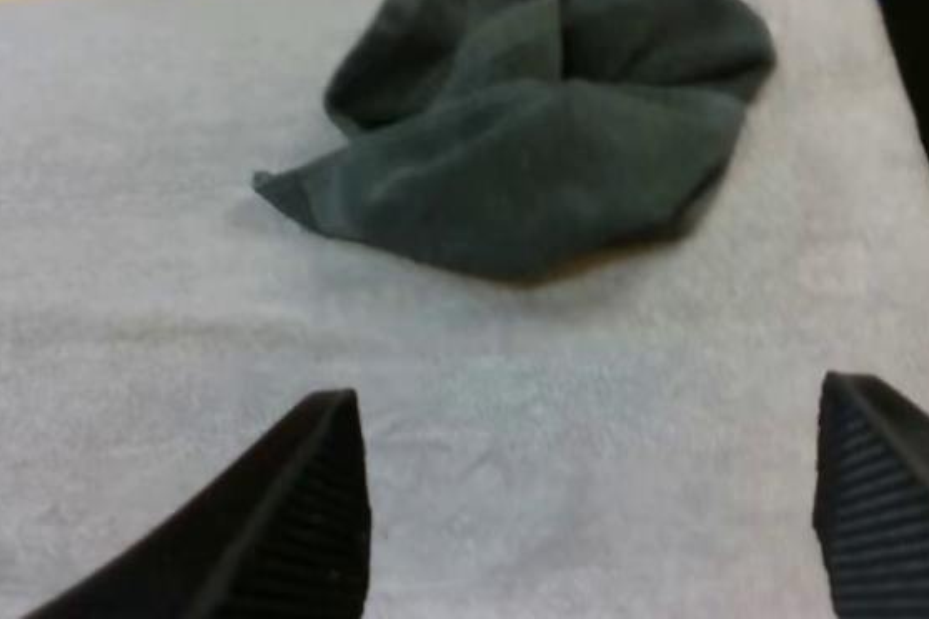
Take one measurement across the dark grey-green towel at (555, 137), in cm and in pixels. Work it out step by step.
Real size ≈ 19.7 cm
Edges: (378, 12), (678, 224)
Size in the image = sqrt((678 - 378)^2 + (224 - 12)^2) = 367 px
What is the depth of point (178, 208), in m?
0.55
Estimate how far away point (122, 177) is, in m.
0.57
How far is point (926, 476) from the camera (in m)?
0.09
